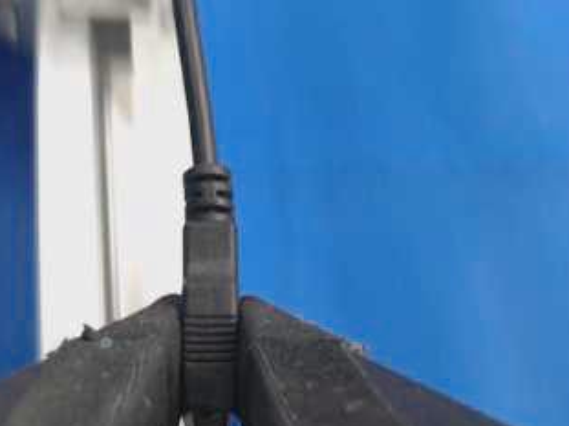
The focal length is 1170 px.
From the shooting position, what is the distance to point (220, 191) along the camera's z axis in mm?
163

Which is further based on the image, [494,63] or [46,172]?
[494,63]

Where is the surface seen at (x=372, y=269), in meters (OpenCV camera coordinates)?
(0.019, 0.012, 0.249)

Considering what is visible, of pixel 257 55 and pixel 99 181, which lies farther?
pixel 257 55

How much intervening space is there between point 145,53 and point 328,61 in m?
0.056

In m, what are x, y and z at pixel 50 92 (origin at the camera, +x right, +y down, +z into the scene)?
(-0.045, -0.024, 0.225)

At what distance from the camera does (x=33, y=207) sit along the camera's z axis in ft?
0.793

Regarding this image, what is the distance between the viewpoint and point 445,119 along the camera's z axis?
0.272 meters

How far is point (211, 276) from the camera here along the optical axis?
15.5cm

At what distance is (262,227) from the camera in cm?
24.9

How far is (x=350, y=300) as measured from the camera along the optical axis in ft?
0.800

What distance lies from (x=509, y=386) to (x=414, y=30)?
0.302ft

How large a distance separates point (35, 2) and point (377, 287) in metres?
0.092

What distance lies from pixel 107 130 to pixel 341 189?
0.186 feet

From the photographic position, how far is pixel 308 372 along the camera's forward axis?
111mm

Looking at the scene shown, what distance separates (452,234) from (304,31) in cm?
6.1

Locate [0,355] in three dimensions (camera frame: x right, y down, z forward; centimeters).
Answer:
(-5.5, 2.8, 22.3)

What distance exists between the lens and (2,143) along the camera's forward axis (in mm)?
249

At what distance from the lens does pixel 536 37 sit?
289 mm

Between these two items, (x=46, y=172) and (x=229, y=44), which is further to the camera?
(x=229, y=44)

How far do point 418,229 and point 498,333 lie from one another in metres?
0.029
